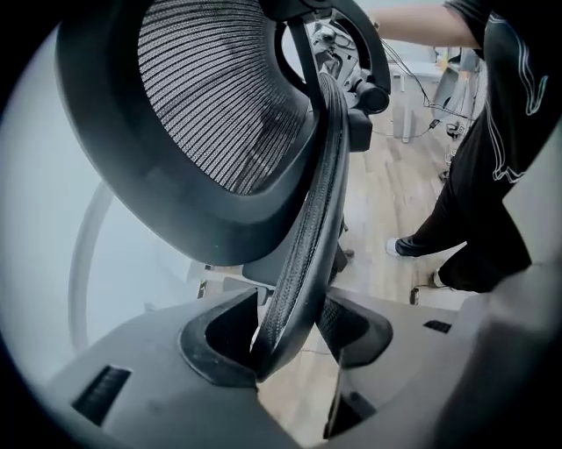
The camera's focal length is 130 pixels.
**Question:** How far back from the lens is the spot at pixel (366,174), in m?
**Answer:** Around 1.067m

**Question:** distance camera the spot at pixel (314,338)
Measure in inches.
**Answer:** Around 29.1in

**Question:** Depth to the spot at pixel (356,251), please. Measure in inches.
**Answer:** Around 35.2in

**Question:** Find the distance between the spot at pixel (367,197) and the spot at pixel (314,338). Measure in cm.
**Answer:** Around 116.1cm

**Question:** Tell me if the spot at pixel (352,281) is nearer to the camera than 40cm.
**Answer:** No

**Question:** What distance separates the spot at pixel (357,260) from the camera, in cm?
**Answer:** Around 85.7cm

